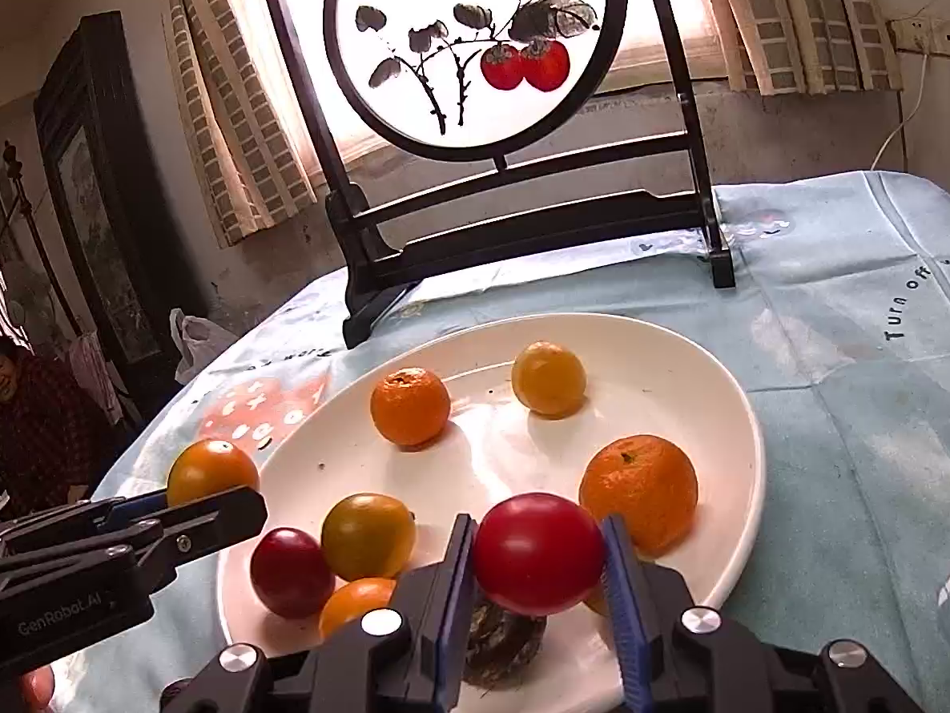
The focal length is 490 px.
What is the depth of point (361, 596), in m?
0.151
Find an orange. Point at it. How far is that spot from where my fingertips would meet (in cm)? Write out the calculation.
Where the fingertips would meet: at (547, 539), depth ≈ 12.9 cm
Orange: at (640, 480), depth ≈ 16.7 cm
Forward = object depth - fingertip depth = 16.7 - 12.9 = 3.8 cm
Right of the fingertips ≈ 3.2 cm
Down from the fingertips ≈ -1.0 cm
Distance = sqrt(forward^2 + right^2 + down^2) = sqrt(3.8^2 + 3.2^2 + (-1.0)^2) = 5.1 cm
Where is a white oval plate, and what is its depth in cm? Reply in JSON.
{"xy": [654, 382], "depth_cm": 25.1}
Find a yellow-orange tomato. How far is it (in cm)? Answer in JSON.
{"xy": [213, 465], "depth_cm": 14.9}
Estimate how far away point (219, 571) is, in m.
0.187
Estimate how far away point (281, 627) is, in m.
0.181
